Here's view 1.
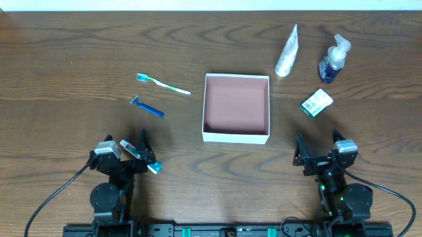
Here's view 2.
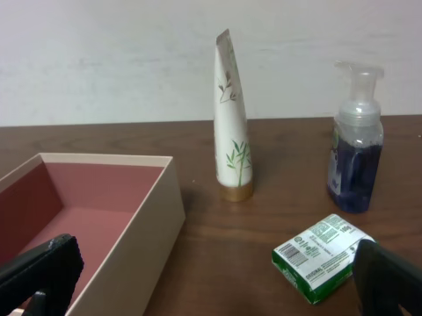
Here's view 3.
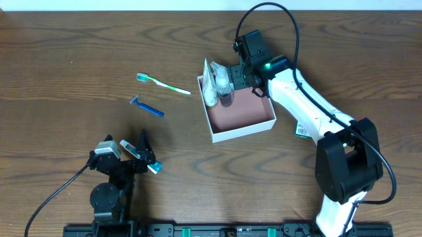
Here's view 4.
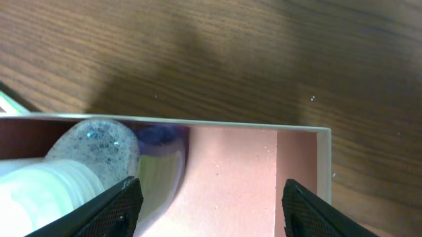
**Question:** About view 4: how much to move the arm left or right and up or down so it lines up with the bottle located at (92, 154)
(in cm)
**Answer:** Left: 5.9 centimetres and up: 0.9 centimetres.

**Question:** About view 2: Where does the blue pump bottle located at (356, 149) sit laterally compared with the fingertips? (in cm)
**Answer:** Right: 15.1 centimetres.

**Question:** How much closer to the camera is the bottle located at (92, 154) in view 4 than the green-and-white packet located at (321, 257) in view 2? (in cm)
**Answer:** 15.1 centimetres.

